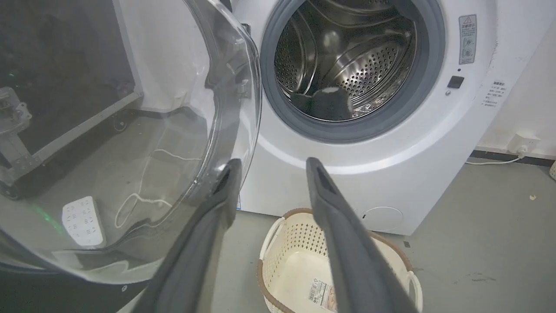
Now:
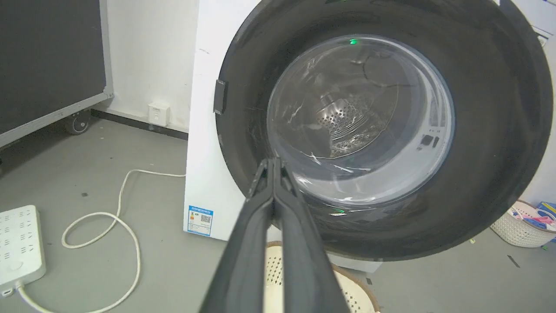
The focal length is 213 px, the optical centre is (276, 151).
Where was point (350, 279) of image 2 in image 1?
[382, 241]
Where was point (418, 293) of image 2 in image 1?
[464, 255]
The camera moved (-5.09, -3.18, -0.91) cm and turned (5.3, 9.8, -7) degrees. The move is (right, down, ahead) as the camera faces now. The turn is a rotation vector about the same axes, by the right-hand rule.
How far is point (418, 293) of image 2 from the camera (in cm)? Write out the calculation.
Same point in image 1: (464, 255)
Lens distortion: too large to triangulate
Estimated depth ≈ 68.2 cm
